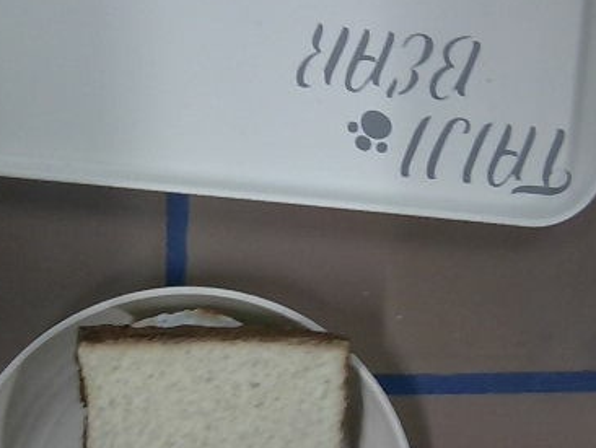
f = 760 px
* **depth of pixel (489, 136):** 35.5 cm.
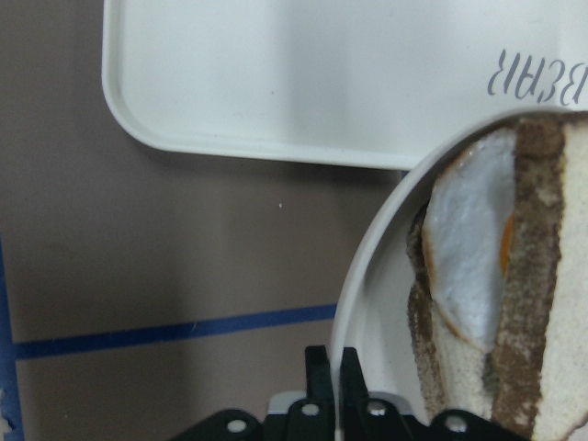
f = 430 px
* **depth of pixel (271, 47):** 23.9 cm.
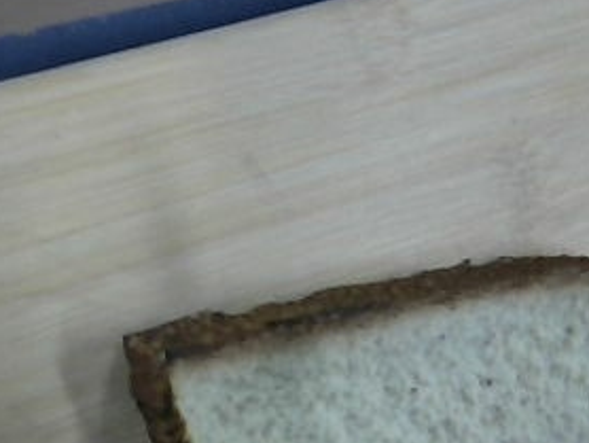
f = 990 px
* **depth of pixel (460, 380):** 19.1 cm.
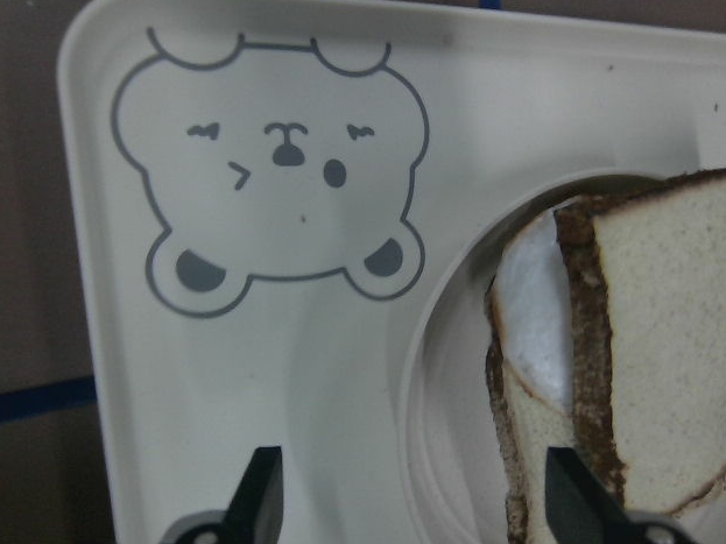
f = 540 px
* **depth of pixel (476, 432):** 23.1 cm.
